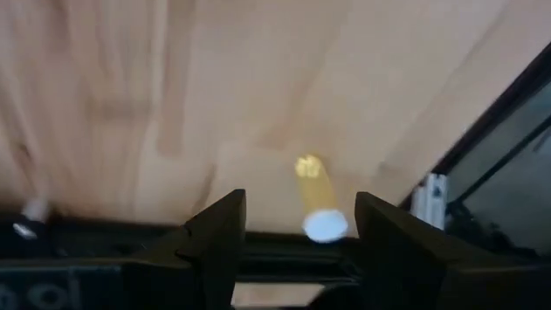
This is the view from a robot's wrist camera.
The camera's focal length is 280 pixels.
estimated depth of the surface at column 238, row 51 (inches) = 6.3
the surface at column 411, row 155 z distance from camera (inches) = 9.4
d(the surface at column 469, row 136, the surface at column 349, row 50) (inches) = 5.6
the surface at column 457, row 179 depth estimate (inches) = 10.5
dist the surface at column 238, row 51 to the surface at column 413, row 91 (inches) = 4.9
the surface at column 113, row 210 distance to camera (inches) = 8.8
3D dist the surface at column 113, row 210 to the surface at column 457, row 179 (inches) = 12.1
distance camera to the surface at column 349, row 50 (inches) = 6.7
